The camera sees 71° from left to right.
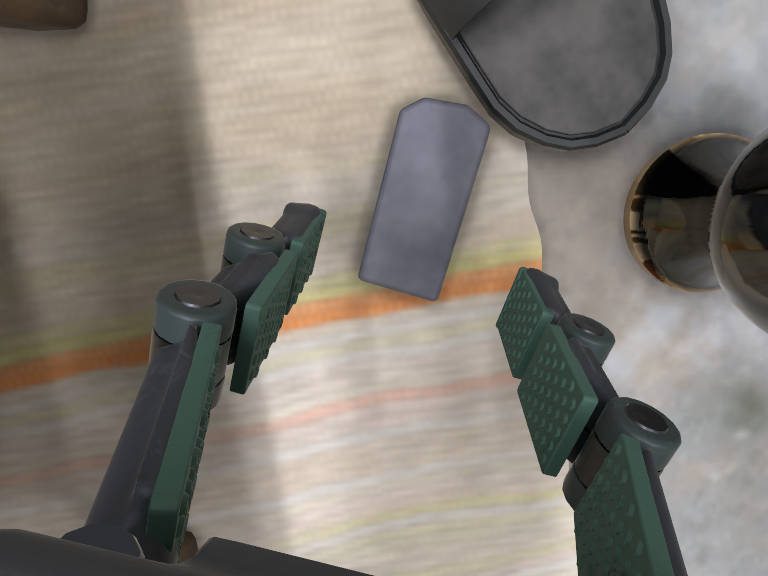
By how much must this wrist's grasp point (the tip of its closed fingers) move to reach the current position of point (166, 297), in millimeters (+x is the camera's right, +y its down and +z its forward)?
(-52, 0, -64)

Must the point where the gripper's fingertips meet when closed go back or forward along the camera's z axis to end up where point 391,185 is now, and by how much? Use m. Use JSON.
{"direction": "forward", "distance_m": 0.076}

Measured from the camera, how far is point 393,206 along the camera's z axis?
0.814 feet

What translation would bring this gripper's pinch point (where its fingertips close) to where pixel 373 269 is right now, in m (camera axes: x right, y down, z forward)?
(-0.014, -0.011, 0.083)

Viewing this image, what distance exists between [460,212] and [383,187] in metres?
0.037

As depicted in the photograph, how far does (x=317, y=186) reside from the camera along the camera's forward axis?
10.48 inches

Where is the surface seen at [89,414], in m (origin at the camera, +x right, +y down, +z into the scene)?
(-0.157, 0.067, 0.287)

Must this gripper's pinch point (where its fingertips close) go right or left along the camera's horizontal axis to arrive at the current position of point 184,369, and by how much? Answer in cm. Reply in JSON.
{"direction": "left", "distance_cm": 4.3}

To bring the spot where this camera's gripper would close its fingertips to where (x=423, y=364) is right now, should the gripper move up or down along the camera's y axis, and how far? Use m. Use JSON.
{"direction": "down", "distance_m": 0.038}

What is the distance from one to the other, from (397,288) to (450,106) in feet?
0.281

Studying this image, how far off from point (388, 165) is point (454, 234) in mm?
44

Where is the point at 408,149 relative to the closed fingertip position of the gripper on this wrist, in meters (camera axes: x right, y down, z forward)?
(0.002, -0.064, 0.073)

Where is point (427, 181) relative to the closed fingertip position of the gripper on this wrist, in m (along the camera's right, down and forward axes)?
(0.011, -0.050, 0.076)

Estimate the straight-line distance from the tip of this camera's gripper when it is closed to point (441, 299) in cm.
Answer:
10.9

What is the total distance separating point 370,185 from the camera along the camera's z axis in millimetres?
266

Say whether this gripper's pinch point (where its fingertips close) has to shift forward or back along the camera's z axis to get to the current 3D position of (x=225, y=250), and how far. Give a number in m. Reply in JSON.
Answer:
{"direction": "back", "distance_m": 0.026}

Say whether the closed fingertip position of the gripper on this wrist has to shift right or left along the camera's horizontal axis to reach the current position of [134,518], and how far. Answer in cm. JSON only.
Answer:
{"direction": "left", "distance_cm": 4.1}

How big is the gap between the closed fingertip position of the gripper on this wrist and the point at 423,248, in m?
0.084

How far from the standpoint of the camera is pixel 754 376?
289mm

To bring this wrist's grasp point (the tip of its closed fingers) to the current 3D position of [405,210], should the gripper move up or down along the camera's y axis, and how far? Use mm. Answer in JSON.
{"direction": "up", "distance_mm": 38}
